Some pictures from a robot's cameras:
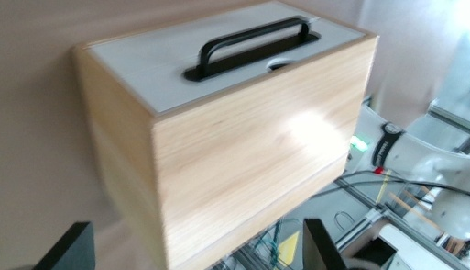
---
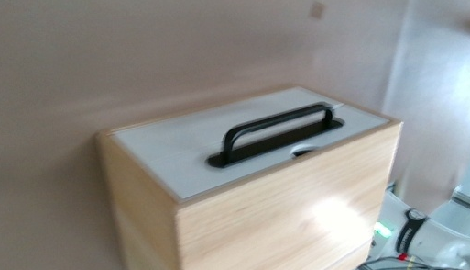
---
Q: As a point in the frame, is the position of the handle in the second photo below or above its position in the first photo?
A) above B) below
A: B
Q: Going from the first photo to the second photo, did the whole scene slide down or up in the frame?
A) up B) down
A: B
